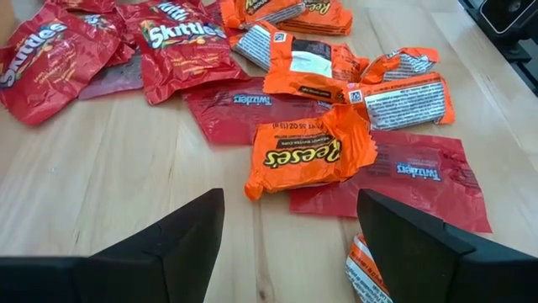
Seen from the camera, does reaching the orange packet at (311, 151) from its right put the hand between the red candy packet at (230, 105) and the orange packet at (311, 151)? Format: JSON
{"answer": "no"}
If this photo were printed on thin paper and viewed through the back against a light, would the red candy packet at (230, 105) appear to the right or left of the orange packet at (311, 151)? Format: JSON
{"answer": "right"}
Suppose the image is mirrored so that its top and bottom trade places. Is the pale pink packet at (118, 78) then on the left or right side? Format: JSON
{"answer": "left"}
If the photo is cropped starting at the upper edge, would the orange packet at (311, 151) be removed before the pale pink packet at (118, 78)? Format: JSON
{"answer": "no"}
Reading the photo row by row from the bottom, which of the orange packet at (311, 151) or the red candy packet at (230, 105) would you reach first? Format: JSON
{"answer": "the orange packet"}
